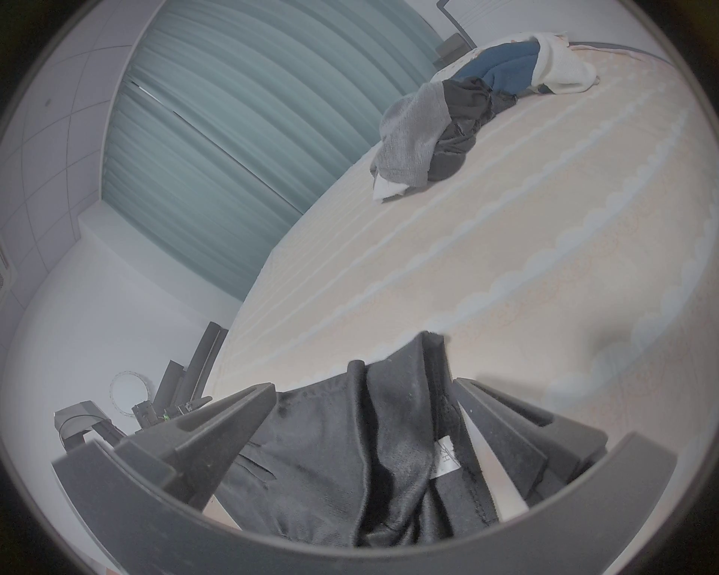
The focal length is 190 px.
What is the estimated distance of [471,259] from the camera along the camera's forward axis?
0.145 m

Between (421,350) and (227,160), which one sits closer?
(421,350)

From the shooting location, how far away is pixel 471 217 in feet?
0.550

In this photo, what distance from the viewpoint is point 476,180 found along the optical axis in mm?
189

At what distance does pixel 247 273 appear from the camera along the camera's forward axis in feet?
6.812

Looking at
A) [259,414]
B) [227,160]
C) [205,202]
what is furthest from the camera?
[205,202]

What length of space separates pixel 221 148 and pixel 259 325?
160.0 centimetres

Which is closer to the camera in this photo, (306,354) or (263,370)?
(306,354)

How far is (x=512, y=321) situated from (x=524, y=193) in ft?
0.408

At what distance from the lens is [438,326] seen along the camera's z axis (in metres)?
0.137

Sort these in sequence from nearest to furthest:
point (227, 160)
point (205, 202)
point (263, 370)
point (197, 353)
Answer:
point (263, 370) < point (227, 160) < point (205, 202) < point (197, 353)

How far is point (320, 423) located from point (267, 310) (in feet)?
1.435

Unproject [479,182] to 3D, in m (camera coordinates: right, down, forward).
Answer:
(0.137, -0.120, 0.183)

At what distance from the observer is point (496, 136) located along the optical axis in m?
0.200

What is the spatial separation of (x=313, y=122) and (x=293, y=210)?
0.732 m

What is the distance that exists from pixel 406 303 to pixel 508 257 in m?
0.092

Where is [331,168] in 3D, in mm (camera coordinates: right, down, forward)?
(-209, -907, 1326)

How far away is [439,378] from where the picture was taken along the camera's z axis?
109 millimetres

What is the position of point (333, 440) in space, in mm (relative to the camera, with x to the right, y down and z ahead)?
(-20, 118, 127)

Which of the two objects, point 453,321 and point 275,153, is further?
point 275,153

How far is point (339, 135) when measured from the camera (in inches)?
45.60

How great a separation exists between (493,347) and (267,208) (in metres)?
1.847

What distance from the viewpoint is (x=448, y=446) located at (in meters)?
0.085
